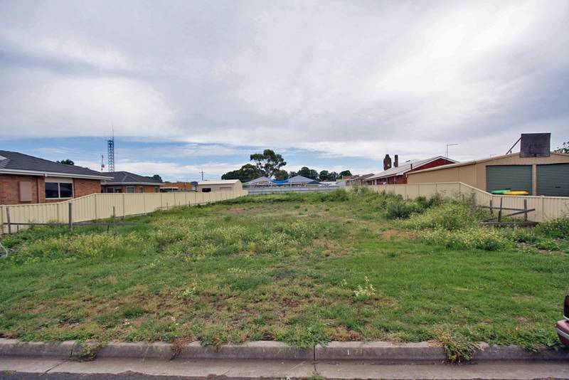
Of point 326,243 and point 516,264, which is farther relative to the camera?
point 326,243

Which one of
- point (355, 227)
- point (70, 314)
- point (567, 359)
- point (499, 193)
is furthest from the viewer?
point (499, 193)

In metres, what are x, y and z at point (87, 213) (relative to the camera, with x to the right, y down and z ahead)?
(-10.77, 1.30, 15.13)

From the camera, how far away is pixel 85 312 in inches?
159

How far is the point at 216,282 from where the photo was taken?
506 centimetres

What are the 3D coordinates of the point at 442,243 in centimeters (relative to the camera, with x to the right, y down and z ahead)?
(434, 145, 761)

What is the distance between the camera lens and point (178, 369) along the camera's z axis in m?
2.98

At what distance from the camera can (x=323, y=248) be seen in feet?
24.7

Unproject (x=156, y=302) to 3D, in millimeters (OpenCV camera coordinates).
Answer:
(-1987, 1745, 4293)

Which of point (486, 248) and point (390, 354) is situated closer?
point (390, 354)

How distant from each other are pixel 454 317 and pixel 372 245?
13.8ft

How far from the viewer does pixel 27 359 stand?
328cm

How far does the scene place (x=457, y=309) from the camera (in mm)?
3723

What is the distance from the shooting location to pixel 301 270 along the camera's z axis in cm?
568

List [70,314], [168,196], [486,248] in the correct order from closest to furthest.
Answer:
1. [70,314]
2. [486,248]
3. [168,196]

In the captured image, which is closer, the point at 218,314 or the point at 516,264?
the point at 218,314

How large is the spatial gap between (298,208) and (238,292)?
57.7 feet

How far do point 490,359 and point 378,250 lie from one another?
4.27 meters

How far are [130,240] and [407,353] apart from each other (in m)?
8.48

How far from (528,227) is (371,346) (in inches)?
386

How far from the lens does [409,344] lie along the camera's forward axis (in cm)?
309

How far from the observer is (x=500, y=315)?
356 centimetres

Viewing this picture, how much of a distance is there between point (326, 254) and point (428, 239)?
3.27 m
